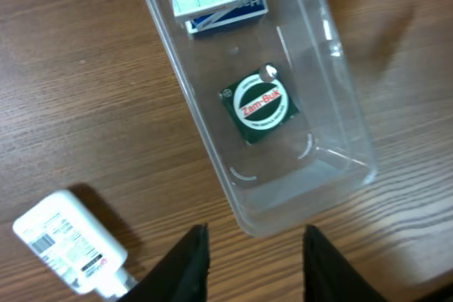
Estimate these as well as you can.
Q: Could you estimate how far the green Zam-Buk box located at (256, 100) is from the camera?
A: The depth is 299 mm.
Q: How far is the white bottle from me, looking through this camera?
A: It's about 280 mm away.
Q: Lateral offset direction of the white bottle relative to the TCP: left or right?
A: Pretty sure it's left.
